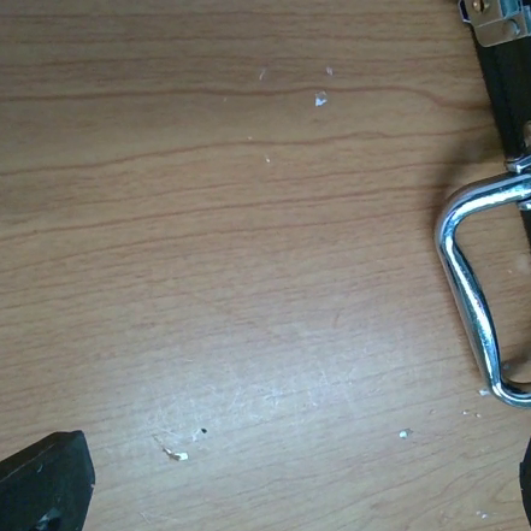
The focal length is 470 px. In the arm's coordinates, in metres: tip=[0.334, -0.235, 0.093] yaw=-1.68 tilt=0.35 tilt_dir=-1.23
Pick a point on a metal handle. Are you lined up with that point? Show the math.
Metal handle: pixel (489, 193)
Going straight down, the gripper lands at: (237, 328)
Offset right in the image ≈ 0.086 m
Offset up in the image ≈ 0.047 m
Image right, in the arm's axes = (cos(yaw), sin(yaw)) = (cos(-1.68), sin(-1.68)) = (-0.109, -0.994)
Image up, in the arm's axes = (-sin(yaw), cos(yaw)) = (0.994, -0.109)
Move = offset right × image right + offset up × image up = 0.086 × (-0.109, -0.994) + 0.047 × (0.994, -0.109) = (0.037, -0.091) m
New position = tip + move = (0.334, -0.235) + (0.037, -0.091) = (0.371, -0.326) m
Length of the move = √(0.037² + (-0.091)²) = 0.098 m
Lined up (within 0.02 m)? 0.098 ≥ 0.02, so no
